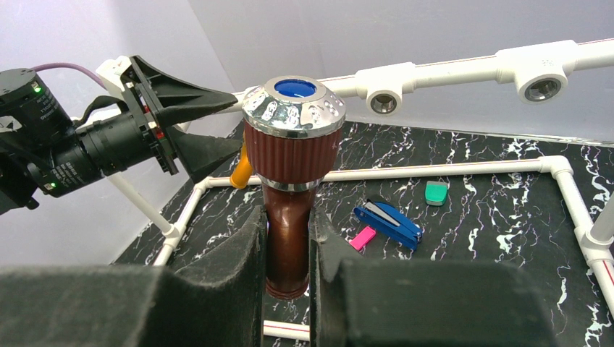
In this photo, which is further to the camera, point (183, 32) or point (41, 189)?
point (183, 32)

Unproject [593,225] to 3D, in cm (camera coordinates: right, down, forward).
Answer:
(45.1, 7.8, 49.0)

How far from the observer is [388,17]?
0.702 meters

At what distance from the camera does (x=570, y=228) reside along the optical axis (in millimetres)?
558

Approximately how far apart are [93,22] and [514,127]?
3.402 feet

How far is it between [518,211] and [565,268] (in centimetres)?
12.6

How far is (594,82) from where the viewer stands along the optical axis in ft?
1.980

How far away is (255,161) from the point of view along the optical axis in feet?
0.388

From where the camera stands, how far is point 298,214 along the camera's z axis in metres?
0.129

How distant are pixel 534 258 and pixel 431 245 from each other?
6.65 inches

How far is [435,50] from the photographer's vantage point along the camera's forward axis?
70.3 cm

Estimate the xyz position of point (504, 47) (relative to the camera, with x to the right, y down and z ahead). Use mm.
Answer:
(401, -264, 633)

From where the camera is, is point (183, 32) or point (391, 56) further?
point (183, 32)

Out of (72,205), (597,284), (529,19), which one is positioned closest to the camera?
(597,284)

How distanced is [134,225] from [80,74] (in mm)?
428

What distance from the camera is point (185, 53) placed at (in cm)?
96.4

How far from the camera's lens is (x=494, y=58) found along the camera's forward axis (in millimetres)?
312

